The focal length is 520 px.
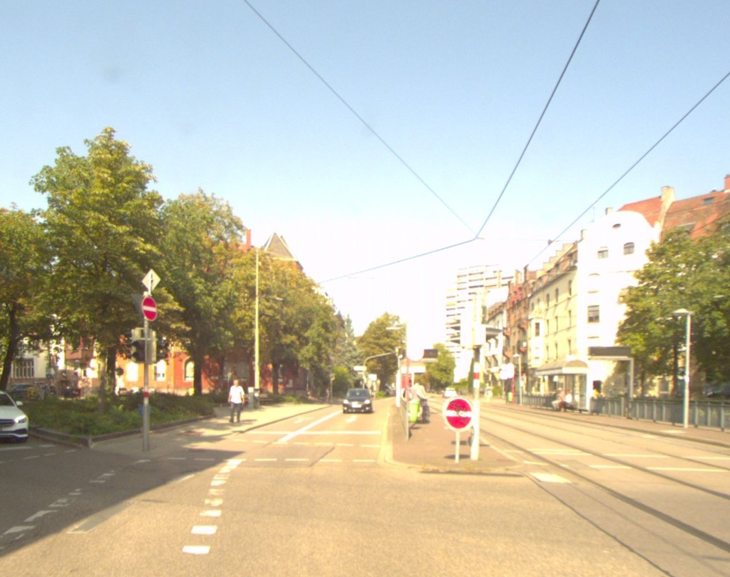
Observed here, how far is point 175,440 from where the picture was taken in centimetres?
1491

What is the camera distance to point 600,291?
62186mm

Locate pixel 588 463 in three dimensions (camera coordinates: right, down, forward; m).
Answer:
(4.63, 3.71, 11.27)

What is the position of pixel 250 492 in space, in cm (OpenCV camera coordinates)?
(-182, 318, 769)

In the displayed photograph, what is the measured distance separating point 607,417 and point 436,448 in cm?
1674

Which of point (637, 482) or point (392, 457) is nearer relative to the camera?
point (637, 482)

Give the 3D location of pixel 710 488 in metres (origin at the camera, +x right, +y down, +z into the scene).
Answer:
(5.42, 3.22, 8.74)

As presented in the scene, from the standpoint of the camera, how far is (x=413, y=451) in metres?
12.4

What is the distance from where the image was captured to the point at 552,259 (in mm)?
85218

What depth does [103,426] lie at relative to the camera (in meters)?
13.7

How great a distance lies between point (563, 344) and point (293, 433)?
56558 mm

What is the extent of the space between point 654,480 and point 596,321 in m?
56.0

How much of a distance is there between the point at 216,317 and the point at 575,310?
4676 cm

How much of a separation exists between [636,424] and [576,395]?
32.2 ft

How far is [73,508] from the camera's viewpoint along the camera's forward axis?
627 cm

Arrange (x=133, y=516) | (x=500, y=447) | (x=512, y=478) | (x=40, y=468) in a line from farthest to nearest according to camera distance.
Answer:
(x=500, y=447) > (x=40, y=468) > (x=512, y=478) > (x=133, y=516)

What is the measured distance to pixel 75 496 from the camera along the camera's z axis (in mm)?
7026

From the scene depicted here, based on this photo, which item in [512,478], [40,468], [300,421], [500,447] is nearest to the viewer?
[512,478]

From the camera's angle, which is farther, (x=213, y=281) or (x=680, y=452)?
(x=213, y=281)

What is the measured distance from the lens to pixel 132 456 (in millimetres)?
11589

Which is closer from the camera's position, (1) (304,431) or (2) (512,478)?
(2) (512,478)

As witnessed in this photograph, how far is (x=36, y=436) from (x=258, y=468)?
9.29 meters

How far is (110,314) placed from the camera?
19732 millimetres
